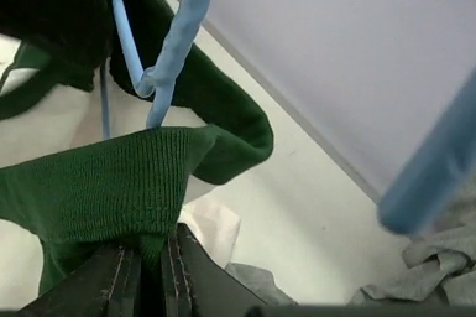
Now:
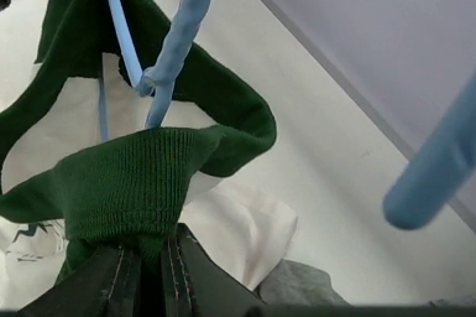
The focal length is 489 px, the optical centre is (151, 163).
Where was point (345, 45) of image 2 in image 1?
[267, 50]
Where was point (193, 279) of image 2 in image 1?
on the gripper
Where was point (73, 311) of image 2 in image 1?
on the gripper
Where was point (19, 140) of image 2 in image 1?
moved
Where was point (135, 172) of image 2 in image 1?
moved
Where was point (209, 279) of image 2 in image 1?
on the gripper
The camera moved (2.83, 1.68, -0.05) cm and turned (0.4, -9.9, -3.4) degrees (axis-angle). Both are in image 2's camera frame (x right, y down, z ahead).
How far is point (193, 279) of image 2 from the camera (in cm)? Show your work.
In image 1: it moves with the camera, so can't triangulate
Estimated depth ≈ 9.4 cm
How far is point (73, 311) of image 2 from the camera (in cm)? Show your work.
In image 1: it moves with the camera, so can't triangulate
Estimated depth ≈ 7.8 cm
